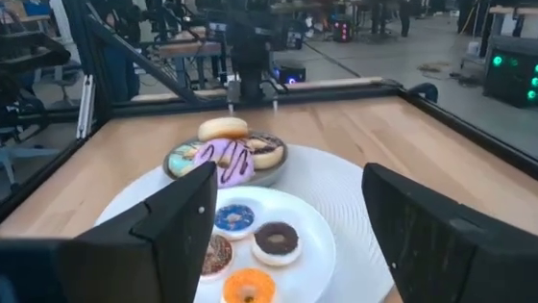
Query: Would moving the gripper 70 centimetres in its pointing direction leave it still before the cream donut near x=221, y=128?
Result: No
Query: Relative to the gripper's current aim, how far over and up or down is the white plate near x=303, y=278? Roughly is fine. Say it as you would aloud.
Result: Right: three centimetres; down: seventeen centimetres
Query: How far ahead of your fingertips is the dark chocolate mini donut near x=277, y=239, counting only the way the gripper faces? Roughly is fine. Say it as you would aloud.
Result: Sixteen centimetres
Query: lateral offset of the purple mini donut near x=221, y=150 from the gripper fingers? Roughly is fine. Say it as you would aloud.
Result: Left: seven centimetres
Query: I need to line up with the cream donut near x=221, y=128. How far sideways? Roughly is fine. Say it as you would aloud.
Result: Left: seven centimetres
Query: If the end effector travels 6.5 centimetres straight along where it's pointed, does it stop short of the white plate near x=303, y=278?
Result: Yes
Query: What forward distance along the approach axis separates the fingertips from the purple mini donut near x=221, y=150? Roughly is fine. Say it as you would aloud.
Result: Thirty centimetres
